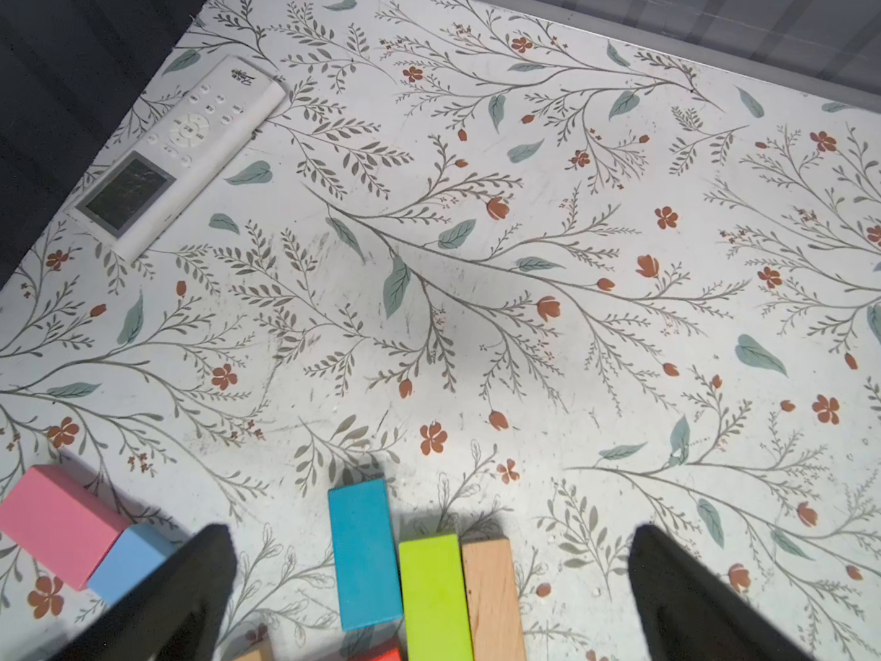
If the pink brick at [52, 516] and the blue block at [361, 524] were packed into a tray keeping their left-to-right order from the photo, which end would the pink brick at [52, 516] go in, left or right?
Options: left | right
left
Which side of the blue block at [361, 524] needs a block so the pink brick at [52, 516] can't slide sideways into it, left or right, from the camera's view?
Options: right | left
left
